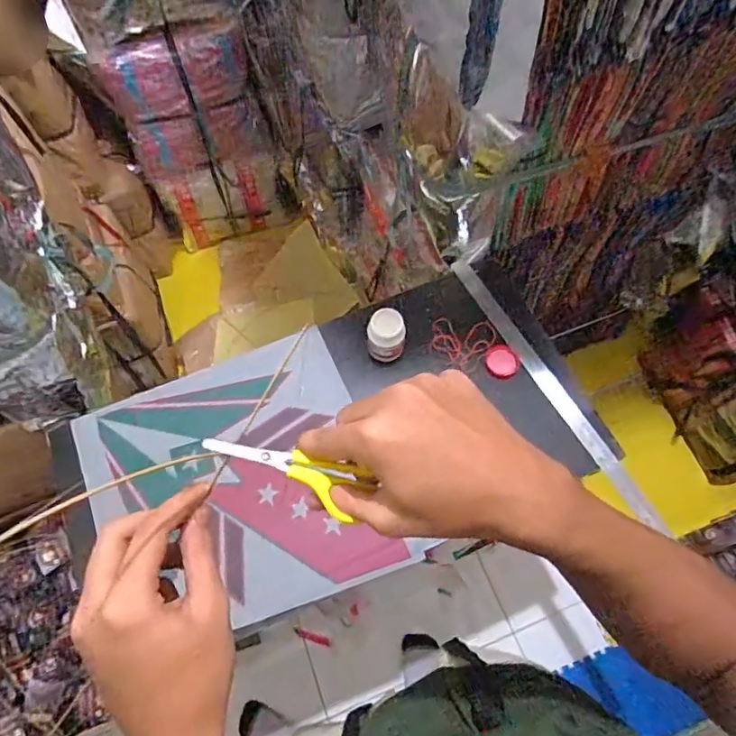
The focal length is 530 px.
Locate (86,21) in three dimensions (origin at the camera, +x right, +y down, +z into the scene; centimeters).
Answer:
(-64.9, -79.8, 123.0)

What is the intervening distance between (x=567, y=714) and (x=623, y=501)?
43.3 cm

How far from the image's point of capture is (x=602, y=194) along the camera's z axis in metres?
1.00

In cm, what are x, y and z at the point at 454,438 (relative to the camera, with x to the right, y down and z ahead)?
(4.5, 3.7, 28.1)

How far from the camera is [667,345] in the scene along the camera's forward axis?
1521 mm

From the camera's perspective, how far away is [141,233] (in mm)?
1614

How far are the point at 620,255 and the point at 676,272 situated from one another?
0.30 metres

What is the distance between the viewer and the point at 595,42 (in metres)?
0.67

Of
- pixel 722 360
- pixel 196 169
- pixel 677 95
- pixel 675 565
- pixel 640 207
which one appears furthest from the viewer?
pixel 196 169

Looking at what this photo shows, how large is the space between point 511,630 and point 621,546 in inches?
48.03

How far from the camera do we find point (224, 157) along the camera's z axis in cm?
158.4

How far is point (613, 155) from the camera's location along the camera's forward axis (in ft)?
3.01

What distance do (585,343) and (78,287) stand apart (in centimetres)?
148.0

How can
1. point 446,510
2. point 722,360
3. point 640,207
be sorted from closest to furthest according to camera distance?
point 446,510
point 640,207
point 722,360

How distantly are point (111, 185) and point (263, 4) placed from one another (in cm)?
62.8

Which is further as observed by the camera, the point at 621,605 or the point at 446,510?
the point at 621,605

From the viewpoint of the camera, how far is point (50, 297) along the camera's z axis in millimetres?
784

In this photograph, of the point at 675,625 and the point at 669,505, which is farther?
the point at 669,505

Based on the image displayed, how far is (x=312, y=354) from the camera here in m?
0.89

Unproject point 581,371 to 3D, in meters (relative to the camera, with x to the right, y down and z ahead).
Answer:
(0.735, 0.011, 1.841)

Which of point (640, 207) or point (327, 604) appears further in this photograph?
point (327, 604)

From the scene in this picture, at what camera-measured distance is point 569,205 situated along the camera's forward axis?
3.215ft

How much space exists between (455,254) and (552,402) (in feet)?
1.04
